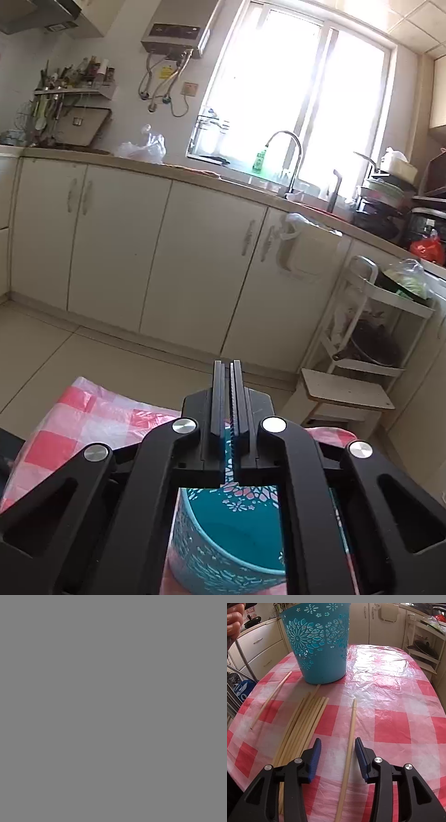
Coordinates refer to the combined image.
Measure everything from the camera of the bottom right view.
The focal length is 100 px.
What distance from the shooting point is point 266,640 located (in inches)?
31.77

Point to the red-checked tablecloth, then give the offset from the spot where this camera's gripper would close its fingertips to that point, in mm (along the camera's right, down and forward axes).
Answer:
(396, 697), offset (106, -70, 38)

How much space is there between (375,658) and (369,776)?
29.7 cm

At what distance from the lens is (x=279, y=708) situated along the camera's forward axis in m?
0.18

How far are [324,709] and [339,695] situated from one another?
0.126ft

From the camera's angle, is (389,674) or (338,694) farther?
(389,674)

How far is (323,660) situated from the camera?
156 millimetres

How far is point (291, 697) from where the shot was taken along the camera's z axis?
19.6 cm

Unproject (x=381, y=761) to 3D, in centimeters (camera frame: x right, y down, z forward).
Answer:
(3.8, 4.0, 7.3)

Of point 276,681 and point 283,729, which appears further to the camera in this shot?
point 276,681

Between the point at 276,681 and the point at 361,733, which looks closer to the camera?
the point at 361,733

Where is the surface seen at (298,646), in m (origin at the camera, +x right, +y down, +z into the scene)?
(-0.063, -0.109, 0.138)

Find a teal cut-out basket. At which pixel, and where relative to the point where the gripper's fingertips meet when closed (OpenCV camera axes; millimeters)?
[317,640], offset (-32, -148, -3)

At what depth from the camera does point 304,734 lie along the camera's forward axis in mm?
141

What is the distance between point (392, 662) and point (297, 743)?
30.9 cm

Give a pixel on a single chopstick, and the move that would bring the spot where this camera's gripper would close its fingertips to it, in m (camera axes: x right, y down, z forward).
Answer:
[350, 736], offset (0.015, -0.010, 0.005)

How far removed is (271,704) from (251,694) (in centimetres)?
13.5

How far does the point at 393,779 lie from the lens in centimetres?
6.2

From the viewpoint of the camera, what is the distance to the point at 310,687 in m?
0.21

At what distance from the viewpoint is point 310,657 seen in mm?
151
